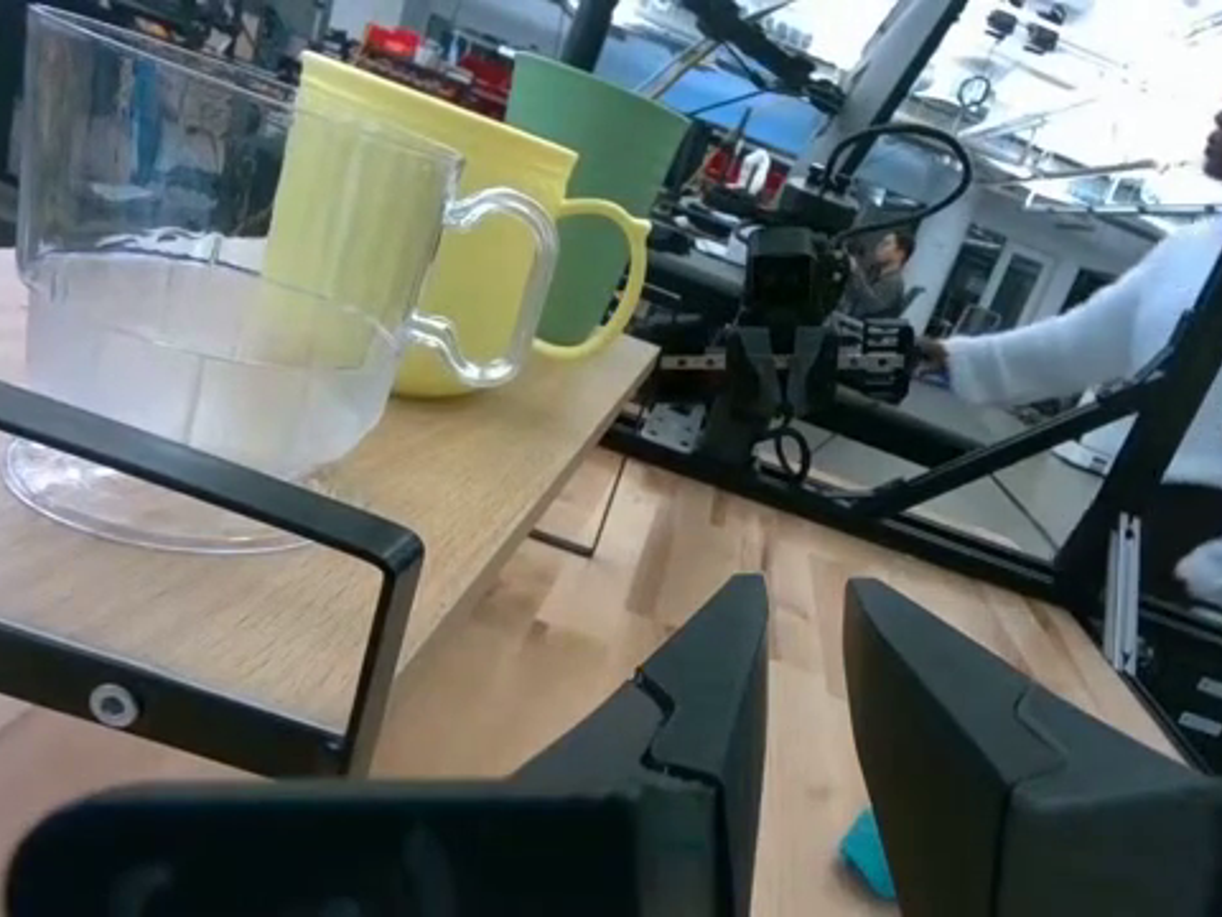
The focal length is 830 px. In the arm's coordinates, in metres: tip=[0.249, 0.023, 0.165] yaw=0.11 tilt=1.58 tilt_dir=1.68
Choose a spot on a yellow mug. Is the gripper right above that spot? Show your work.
Yellow mug: at (474, 289)
Spot straight below the gripper: (677, 899)
Gap right in the image ≈ -0.096 m
Gap up in the image ≈ 0.174 m
Image right, in the arm's axes = (cos(yaw), sin(yaw)) = (cos(0.11), sin(0.11)) = (0.994, 0.110)
Image up, in the arm's axes = (-sin(yaw), cos(yaw)) = (-0.110, 0.994)
Move = gap right · image right + gap up · image up = -0.096 · (0.994, 0.110) + 0.174 · (-0.110, 0.994) = (-0.115, 0.162) m
Goal = tip + move = (0.249, 0.023) + (-0.115, 0.162) = (0.134, 0.185) m
Distance to move = √((-0.115)² + 0.162²) = 0.199 m
Lined up (within 0.02 m)? 0.199 ≥ 0.02, so no
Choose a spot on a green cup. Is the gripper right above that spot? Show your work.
Green cup: at (568, 110)
Spot straight below the gripper: (677, 899)
Gap right in the image ≈ -0.114 m
Gap up in the image ≈ 0.337 m
Image right, in the arm's axes = (cos(yaw), sin(yaw)) = (cos(0.11), sin(0.11)) = (0.994, 0.110)
Image up, in the arm's axes = (-sin(yaw), cos(yaw)) = (-0.110, 0.994)
Move = gap right · image right + gap up · image up = -0.114 · (0.994, 0.110) + 0.337 · (-0.110, 0.994) = (-0.150, 0.322) m
Goal = tip + move = (0.249, 0.023) + (-0.150, 0.322) = (0.099, 0.345) m
Distance to move = √((-0.150)² + 0.322²) = 0.355 m
Lined up (within 0.02 m)? 0.355 ≥ 0.02, so no
